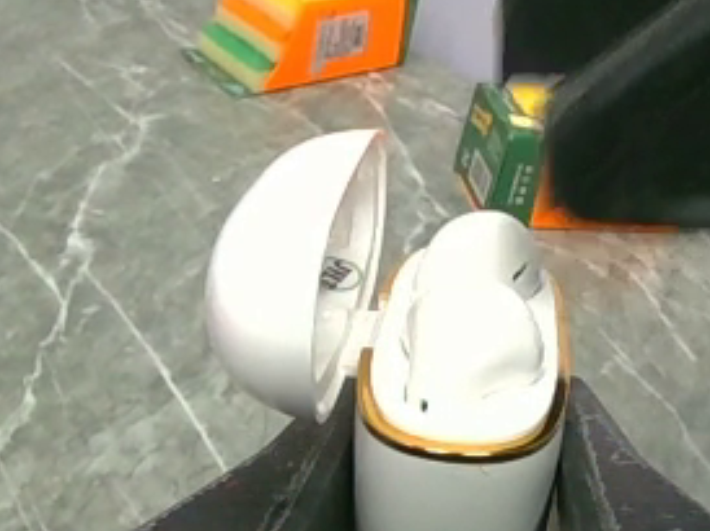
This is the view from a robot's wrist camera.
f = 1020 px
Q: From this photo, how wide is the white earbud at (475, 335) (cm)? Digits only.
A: 1.4
